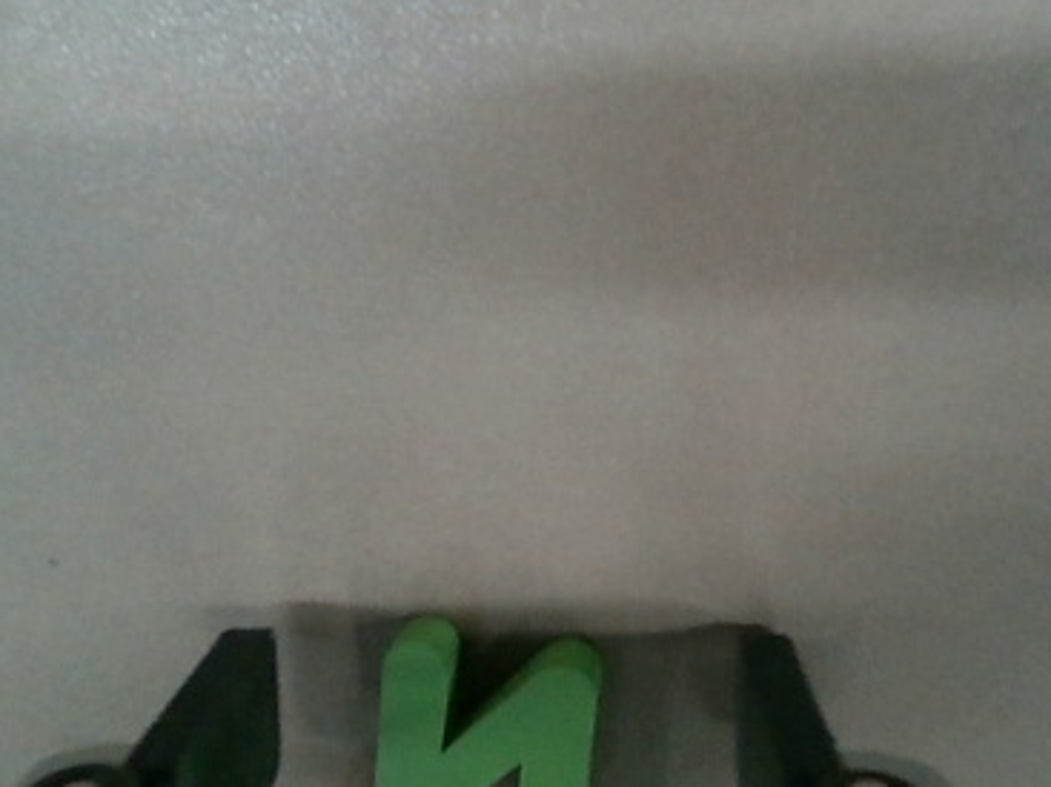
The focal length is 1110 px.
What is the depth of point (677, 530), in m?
0.152
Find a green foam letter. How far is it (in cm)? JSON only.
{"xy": [536, 731], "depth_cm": 15.1}
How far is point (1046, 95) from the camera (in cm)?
13.6
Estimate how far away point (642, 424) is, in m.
0.150
